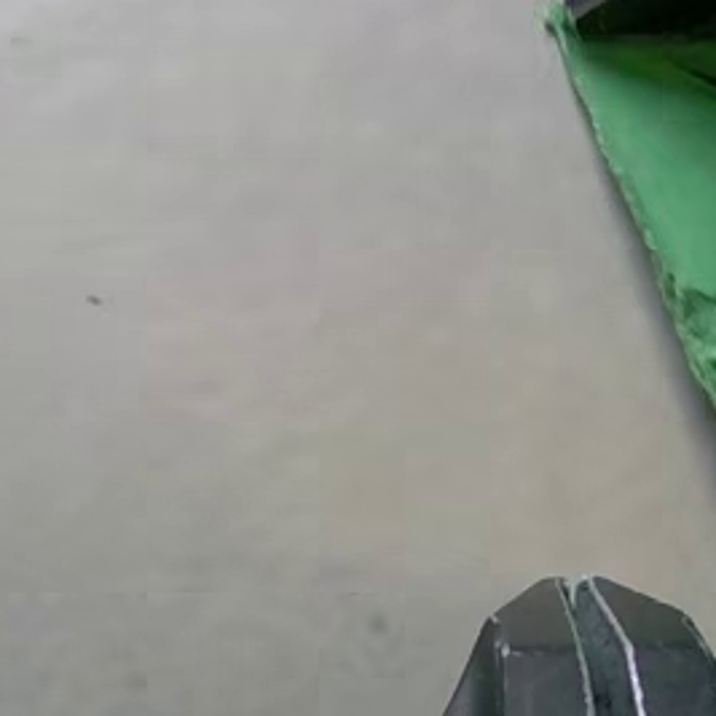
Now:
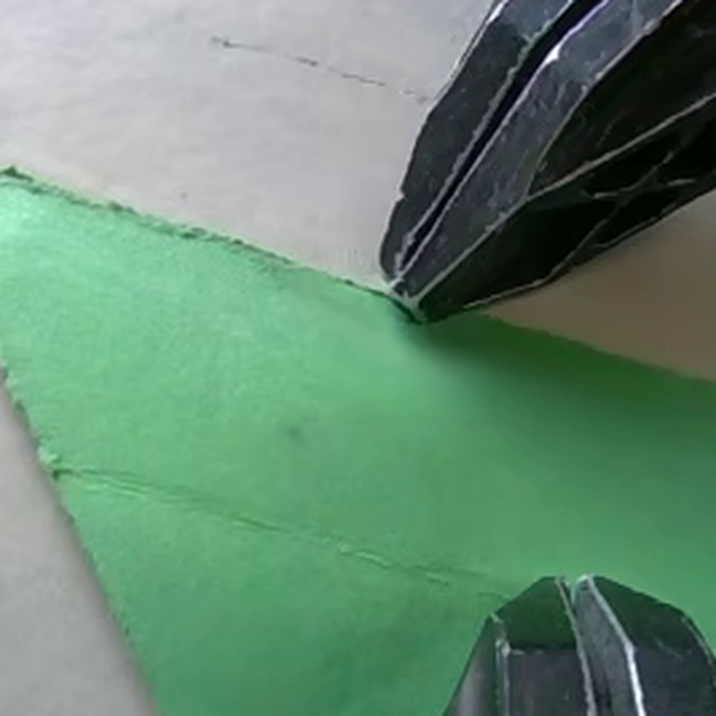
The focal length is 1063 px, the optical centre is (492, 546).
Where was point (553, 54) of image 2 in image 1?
moved
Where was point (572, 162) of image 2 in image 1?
moved
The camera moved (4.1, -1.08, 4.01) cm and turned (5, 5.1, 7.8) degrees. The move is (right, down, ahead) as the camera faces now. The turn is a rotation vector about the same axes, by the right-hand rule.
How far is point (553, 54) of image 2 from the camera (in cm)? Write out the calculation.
Match in image 1: it moved, so can't triangulate
Depth ≈ 10.0 cm
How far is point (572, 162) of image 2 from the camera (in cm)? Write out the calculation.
Match in image 1: it moved, so can't triangulate
Depth ≈ 10.4 cm
